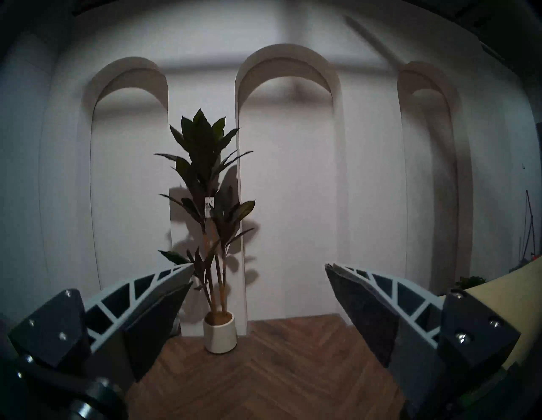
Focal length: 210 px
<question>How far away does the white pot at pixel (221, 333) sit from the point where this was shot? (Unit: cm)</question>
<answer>125.9</answer>
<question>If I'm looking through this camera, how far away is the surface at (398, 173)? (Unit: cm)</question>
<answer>151.1</answer>
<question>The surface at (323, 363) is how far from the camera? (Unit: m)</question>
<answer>1.131</answer>
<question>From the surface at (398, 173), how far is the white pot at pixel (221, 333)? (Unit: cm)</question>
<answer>172.1</answer>
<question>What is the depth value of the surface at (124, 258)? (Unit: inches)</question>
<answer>62.3</answer>
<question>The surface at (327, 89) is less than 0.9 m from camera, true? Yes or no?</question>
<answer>No</answer>
